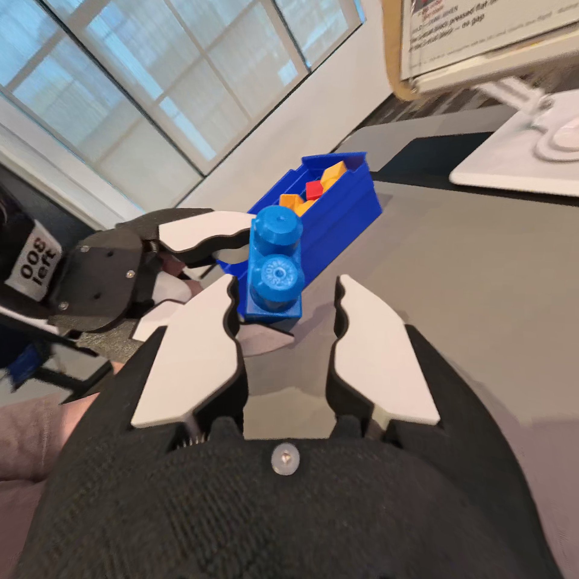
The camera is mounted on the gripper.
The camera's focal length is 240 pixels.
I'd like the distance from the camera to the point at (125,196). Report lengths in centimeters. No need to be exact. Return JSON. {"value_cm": 239}
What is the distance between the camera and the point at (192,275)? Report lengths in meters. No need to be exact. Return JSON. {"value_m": 2.85}
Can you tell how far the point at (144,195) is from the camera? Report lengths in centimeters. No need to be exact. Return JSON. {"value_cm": 248}
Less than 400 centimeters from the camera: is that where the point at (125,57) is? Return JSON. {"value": true}
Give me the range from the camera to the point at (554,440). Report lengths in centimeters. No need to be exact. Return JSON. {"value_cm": 15}
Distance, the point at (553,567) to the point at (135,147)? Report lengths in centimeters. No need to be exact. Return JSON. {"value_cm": 305}
